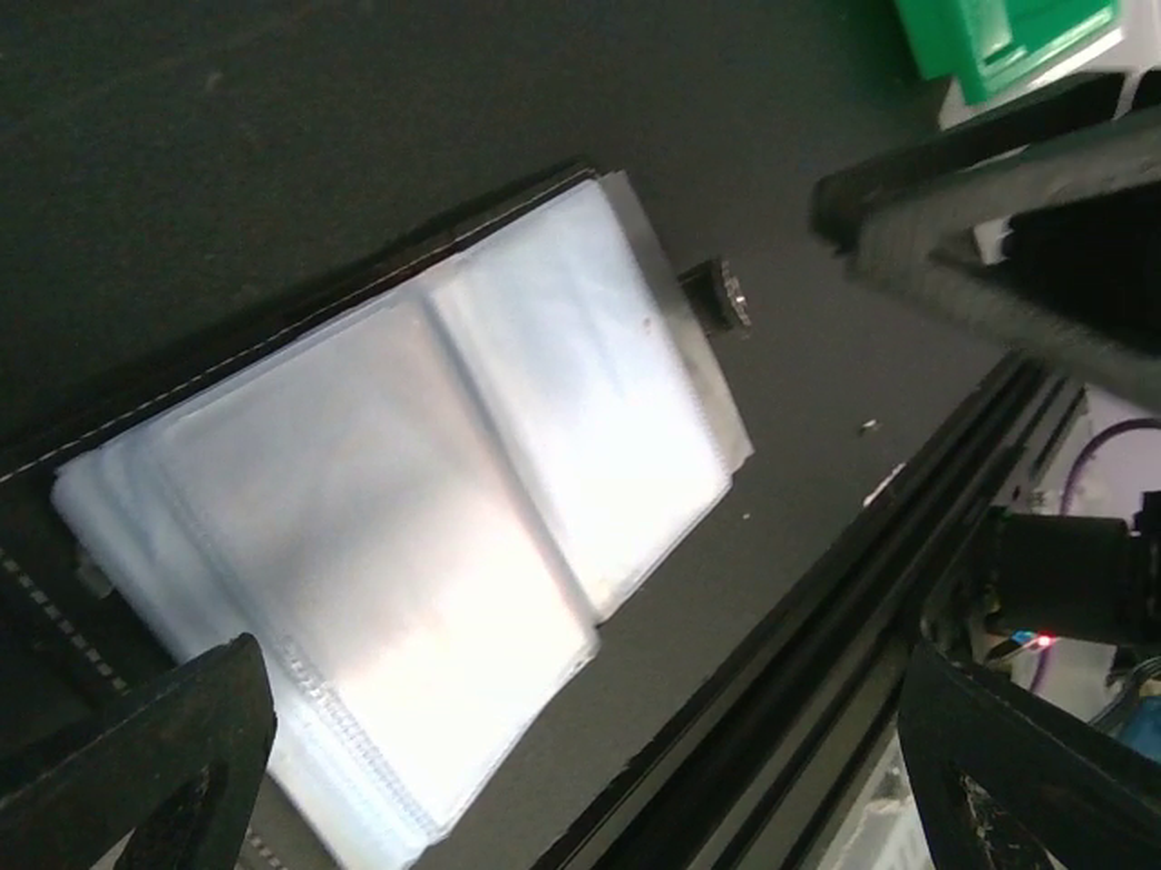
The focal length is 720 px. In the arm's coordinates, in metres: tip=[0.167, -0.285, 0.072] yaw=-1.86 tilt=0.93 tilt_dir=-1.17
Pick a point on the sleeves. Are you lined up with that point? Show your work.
Sleeves: pixel (436, 599)
Going straight down, the gripper lands at: (385, 634)
Offset right in the picture ≈ 0.011 m
Offset up in the picture ≈ 0.005 m
Picture right, in the arm's axes = (cos(yaw), sin(yaw)) = (cos(-1.86), sin(-1.86)) = (-0.285, -0.958)
Picture up, in the arm's axes = (-sin(yaw), cos(yaw)) = (0.958, -0.285)
Move = offset right × picture right + offset up × picture up = 0.011 × (-0.285, -0.958) + 0.005 × (0.958, -0.285) = (0.002, -0.012) m
Goal = tip + move = (0.167, -0.285) + (0.002, -0.012) = (0.169, -0.297) m
Distance to move = √(0.002² + (-0.012)²) = 0.012 m
Lined up (within 0.02 m)? 0.012 < 0.02, so yes
